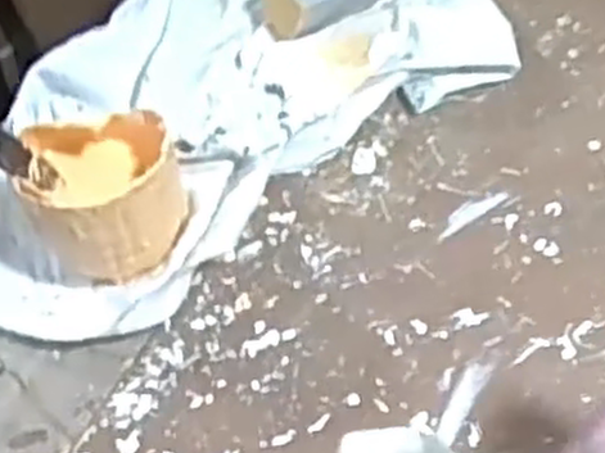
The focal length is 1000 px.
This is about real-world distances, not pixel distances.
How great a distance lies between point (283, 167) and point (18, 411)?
0.491 ft

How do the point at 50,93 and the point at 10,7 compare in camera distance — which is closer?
the point at 50,93

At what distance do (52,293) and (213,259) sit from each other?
6.7 centimetres

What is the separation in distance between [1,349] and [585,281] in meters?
0.24

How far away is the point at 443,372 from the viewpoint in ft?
1.34

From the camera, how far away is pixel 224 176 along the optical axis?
1.489 feet

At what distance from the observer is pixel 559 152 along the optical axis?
46.6 centimetres

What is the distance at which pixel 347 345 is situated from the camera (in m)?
0.42

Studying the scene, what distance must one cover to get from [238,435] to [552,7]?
276mm

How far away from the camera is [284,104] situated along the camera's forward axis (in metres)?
0.46

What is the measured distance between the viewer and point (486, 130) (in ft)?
1.55

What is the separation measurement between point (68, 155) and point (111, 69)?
98 mm

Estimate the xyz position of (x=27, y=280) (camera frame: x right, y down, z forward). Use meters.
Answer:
(-0.114, 0.022, 0.439)

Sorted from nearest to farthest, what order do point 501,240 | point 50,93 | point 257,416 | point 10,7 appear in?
1. point 257,416
2. point 501,240
3. point 50,93
4. point 10,7

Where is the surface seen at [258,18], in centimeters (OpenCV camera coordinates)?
(-2.1, -10.2, 49.5)

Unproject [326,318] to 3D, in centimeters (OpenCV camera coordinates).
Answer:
(1.1, 3.9, 42.2)

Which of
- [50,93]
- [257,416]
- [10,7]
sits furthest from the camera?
[10,7]

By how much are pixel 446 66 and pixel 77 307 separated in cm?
19.9

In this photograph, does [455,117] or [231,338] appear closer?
[231,338]

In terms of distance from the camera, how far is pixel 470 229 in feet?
1.45

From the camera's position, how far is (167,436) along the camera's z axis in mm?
398

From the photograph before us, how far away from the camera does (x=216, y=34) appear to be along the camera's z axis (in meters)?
0.48
